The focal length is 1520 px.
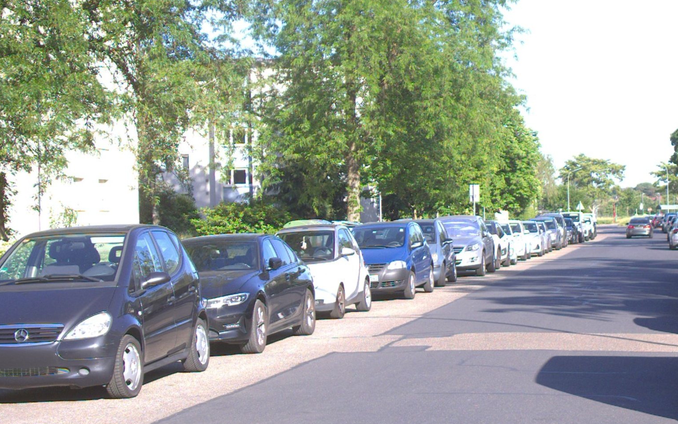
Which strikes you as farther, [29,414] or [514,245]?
[514,245]

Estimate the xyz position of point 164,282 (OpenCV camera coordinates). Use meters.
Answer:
(-1.65, 0.66, 14.38)

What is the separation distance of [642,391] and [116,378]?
15.1ft

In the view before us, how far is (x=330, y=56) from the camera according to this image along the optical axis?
66476mm

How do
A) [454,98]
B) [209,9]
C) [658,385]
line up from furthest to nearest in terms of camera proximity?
[454,98] → [209,9] → [658,385]

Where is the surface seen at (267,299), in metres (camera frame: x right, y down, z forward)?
(-0.85, 1.04, 18.00)

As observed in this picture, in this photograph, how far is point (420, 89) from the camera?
74201 millimetres

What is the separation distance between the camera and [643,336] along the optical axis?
1924cm

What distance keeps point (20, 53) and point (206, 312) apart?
1309 cm

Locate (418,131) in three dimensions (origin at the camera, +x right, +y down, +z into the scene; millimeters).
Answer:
(4088, -4102, 78238)

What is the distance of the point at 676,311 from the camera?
2399 centimetres

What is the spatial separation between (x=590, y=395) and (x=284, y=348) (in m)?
6.41

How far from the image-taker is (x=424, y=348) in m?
18.0

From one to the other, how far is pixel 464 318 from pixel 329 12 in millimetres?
44684

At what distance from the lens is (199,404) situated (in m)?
13.0

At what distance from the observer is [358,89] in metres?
65.4

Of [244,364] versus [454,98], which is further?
[454,98]

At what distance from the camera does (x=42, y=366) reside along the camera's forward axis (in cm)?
1323

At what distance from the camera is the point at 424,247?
100 feet

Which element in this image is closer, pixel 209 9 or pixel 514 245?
pixel 209 9

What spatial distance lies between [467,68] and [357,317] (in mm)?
42302

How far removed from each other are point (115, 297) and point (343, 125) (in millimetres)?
57031

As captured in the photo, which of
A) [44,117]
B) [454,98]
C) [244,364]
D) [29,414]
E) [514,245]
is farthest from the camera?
[454,98]
